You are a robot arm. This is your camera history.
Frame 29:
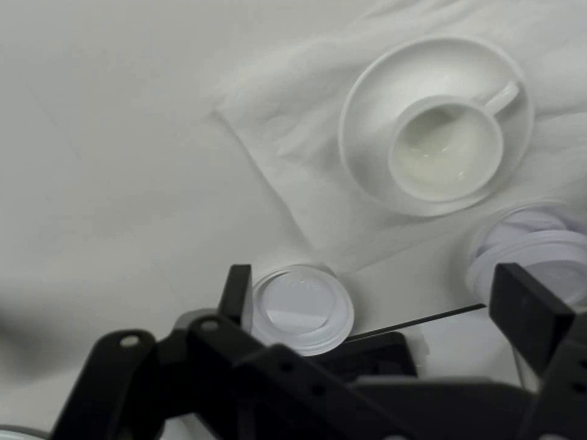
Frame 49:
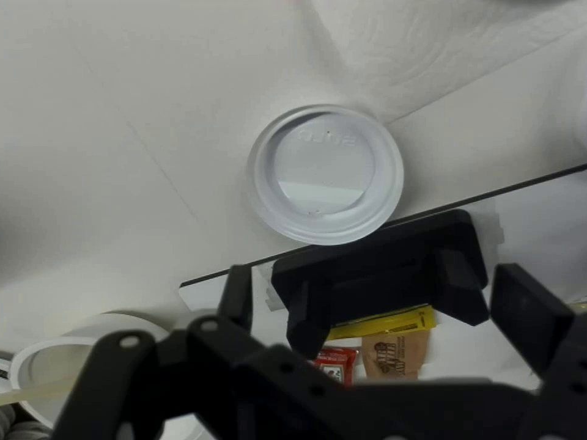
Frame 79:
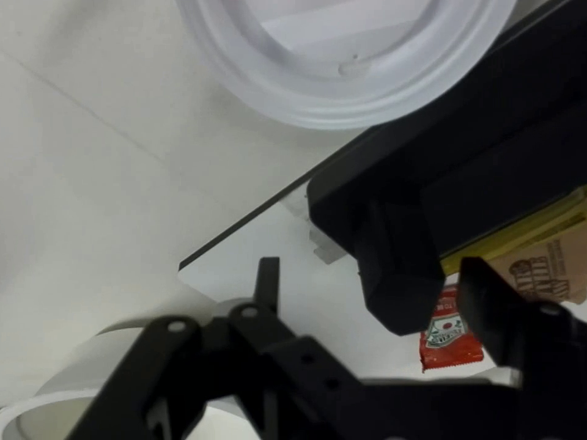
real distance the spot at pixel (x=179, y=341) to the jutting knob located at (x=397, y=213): 8.6 cm
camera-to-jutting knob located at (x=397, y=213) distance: 15.7 cm
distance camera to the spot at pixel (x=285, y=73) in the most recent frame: 14.4 cm
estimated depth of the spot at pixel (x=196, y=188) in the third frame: 18.8 cm
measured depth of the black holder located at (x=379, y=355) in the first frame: 37.9 cm
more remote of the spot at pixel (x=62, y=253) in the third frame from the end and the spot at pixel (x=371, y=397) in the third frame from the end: the spot at pixel (x=62, y=253) in the third frame from the end
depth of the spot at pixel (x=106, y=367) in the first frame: 9.9 cm
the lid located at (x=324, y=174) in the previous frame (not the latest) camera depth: 27.5 cm
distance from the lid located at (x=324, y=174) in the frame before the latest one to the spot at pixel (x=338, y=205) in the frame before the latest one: 2.3 cm
